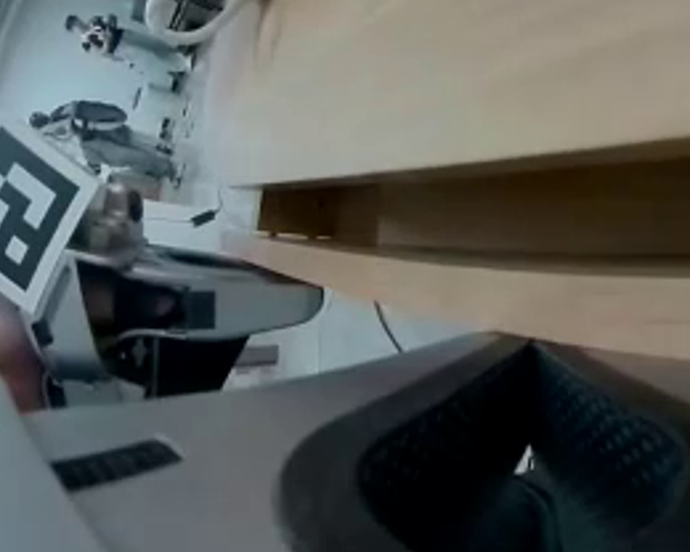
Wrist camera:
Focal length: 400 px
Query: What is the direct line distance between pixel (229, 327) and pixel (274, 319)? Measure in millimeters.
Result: I get 25mm.
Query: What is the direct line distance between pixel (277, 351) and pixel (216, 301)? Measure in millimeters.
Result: I get 1297mm.
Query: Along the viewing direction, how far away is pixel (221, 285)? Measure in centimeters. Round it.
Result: 23cm from the camera.
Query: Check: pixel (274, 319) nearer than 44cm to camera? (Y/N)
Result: Y
